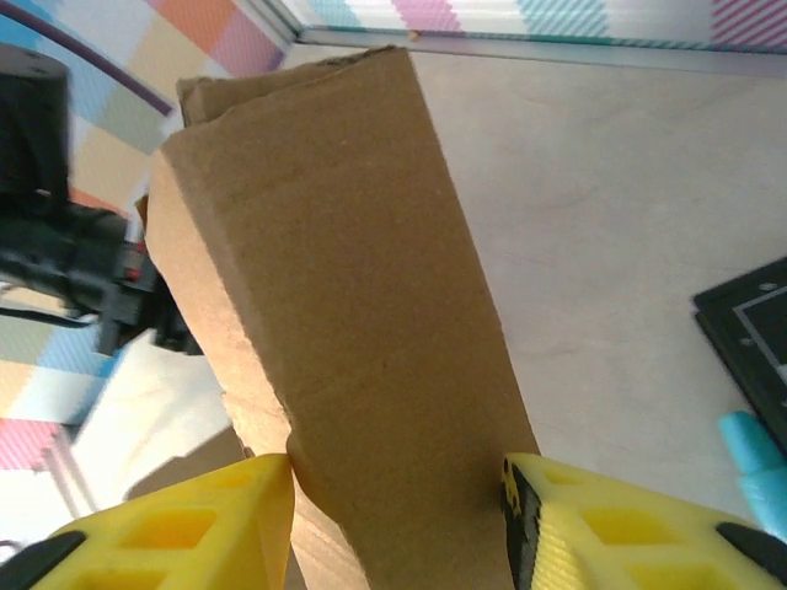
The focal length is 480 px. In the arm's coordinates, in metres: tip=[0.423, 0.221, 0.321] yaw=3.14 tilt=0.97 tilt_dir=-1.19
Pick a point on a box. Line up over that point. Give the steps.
Box: at (310, 242)
Spot straight below the gripper: (395, 478)
Error right in the image ≈ 0.006 m (measured in the arm's xy plane; from this camera angle, the point appears left of the landing spot)
Error up in the image ≈ 0.032 m
Image right, in the arm's axes = (cos(yaw), sin(yaw)) = (cos(3.14), sin(3.14)) = (-1.000, 0.002)
Image up, in the arm's axes = (-sin(yaw), cos(yaw)) = (-0.002, -1.000)
Move = error right × image right + error up × image up = 0.006 × (-1.000, 0.002) + 0.032 × (-0.002, -1.000) = (-0.006, -0.032) m
Target = tip + move = (0.423, 0.221) + (-0.006, -0.032) = (0.417, 0.189) m
Length of the move = √((-0.006)² + (-0.032)²) = 0.033 m
Lined up already (within 0.02 m)? 0.033 ≥ 0.02, so no
